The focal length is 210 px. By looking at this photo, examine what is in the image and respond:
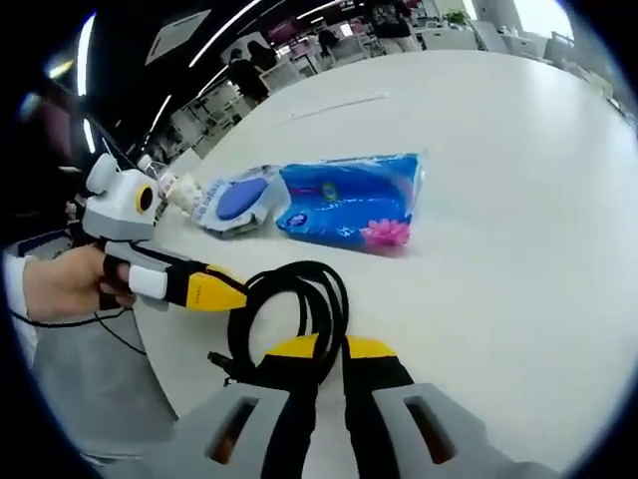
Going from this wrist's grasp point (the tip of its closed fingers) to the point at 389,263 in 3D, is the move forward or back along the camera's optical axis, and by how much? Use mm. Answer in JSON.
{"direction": "forward", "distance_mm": 19}

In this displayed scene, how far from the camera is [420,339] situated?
0.11 meters

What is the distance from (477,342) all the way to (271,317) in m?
0.15

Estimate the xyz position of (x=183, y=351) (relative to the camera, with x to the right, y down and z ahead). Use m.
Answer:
(-0.176, 0.131, 0.185)

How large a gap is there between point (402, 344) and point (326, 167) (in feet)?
0.50

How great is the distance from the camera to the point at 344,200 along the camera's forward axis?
18.7 centimetres

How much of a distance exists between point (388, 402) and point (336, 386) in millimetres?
72

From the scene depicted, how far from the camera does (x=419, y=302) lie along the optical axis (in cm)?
12.3

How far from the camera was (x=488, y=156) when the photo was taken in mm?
153

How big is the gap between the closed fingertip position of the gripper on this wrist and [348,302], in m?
0.02

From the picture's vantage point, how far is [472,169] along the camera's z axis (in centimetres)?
15.6

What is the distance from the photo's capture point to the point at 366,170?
16.7cm

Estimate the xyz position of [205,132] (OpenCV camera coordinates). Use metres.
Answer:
(-3.291, -2.973, 4.356)

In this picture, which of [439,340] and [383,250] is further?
[383,250]

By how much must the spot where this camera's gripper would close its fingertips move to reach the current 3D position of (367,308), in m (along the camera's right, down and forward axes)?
(0.015, -0.011, 0.008)

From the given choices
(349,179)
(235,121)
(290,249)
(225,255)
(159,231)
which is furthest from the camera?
(235,121)

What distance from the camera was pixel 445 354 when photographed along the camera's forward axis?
9.7 centimetres

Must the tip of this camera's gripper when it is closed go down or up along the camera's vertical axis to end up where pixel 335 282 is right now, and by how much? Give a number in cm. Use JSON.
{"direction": "up", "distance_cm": 2.5}

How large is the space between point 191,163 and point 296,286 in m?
2.27

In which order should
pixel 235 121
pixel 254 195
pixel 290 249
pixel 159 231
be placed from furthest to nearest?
1. pixel 235 121
2. pixel 159 231
3. pixel 254 195
4. pixel 290 249

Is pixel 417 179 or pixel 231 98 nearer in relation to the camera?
pixel 417 179

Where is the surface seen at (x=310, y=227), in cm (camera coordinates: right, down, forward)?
(-1.7, -1.5, 18.9)

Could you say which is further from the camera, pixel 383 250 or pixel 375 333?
pixel 383 250

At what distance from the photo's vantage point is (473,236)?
12.7 cm

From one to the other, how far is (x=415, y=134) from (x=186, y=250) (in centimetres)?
39.5

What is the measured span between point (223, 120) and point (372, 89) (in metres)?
5.19

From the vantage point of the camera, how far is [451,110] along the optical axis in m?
0.22
